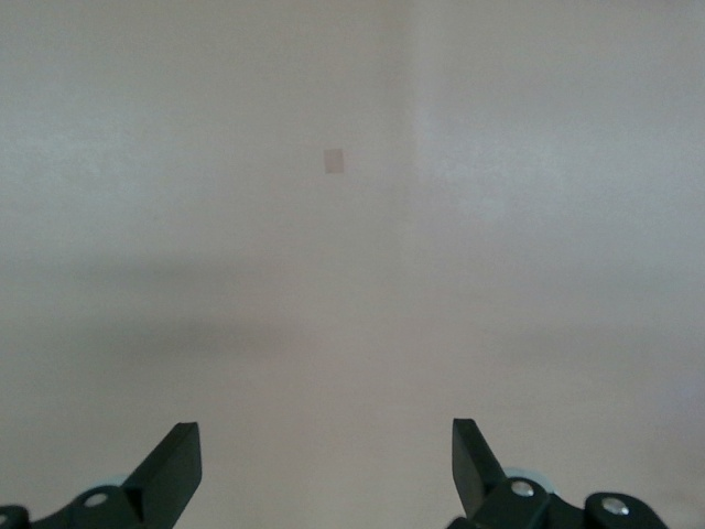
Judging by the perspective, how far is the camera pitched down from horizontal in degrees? 82
